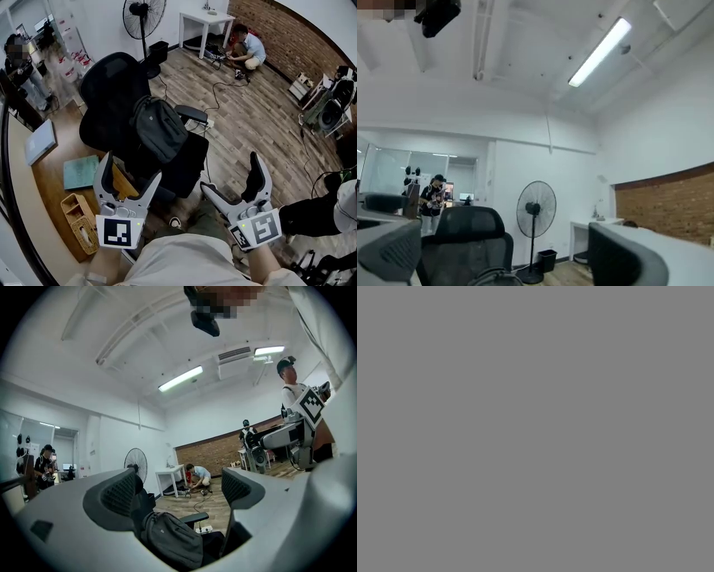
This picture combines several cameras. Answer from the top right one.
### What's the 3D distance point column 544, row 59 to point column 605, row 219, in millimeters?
3071

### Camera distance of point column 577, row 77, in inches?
76.2

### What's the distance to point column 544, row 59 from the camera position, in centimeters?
222.0

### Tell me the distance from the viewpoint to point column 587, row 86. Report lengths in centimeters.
265.7

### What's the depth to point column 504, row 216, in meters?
1.730

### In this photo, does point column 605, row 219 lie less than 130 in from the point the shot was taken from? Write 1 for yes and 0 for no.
1

